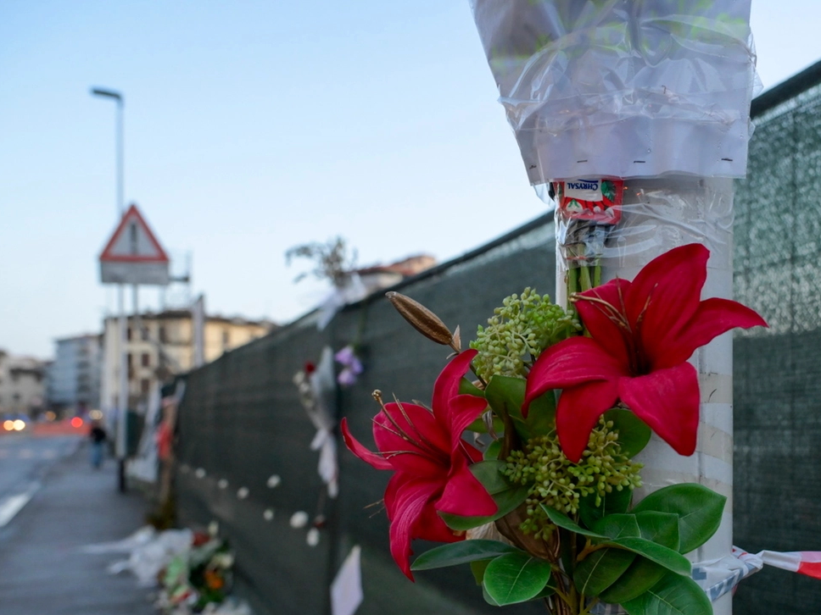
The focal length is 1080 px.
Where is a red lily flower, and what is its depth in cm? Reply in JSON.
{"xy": [639, 350], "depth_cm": 72.5}
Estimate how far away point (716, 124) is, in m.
0.750
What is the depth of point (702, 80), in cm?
74.7
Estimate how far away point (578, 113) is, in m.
0.758
